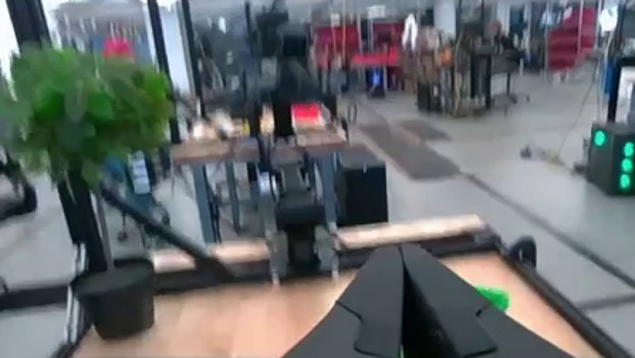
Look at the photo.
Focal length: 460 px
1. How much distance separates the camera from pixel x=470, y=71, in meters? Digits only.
4.826
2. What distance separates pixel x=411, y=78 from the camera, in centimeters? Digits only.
491.2
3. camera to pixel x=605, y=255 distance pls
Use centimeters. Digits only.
219.3
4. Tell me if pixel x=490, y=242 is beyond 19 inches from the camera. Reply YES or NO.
YES
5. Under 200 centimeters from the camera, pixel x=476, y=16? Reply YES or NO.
NO
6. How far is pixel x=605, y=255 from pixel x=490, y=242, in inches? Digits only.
70.1
